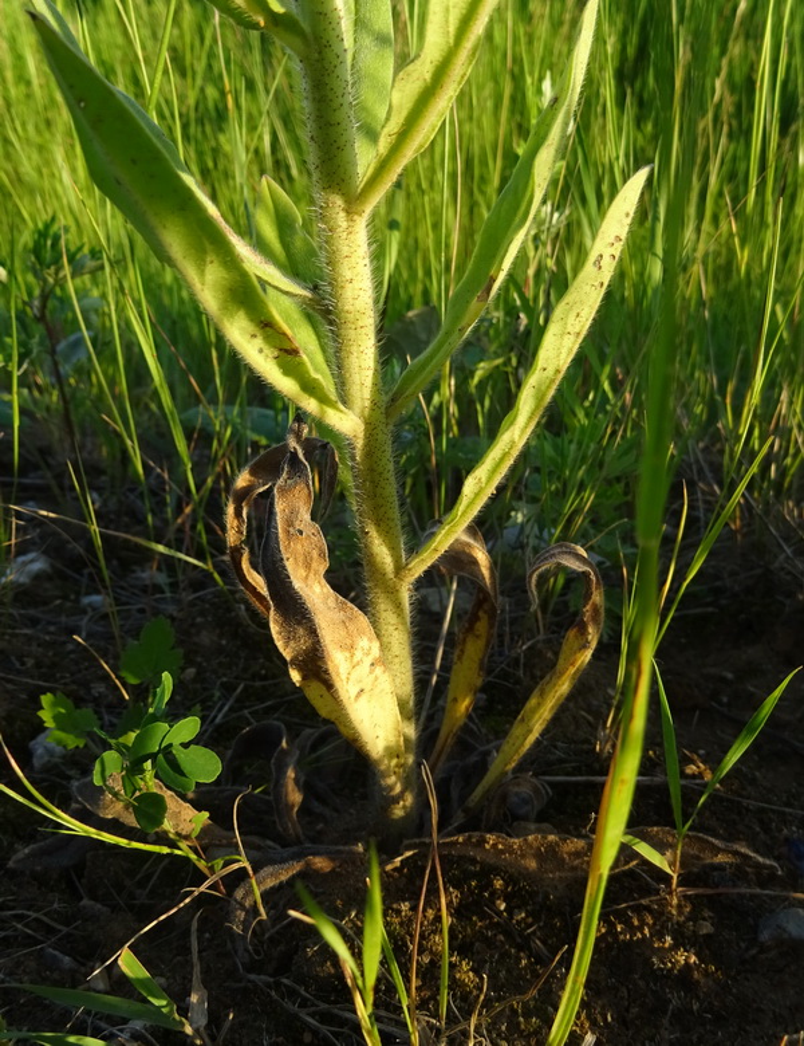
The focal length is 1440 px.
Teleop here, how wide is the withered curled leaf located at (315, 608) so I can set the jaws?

I'd put it at 18 mm.

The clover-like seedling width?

Something like 28 mm.

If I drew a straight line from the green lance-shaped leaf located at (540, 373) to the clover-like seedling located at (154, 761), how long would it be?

129 mm

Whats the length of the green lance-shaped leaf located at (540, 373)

Around 107 mm long.

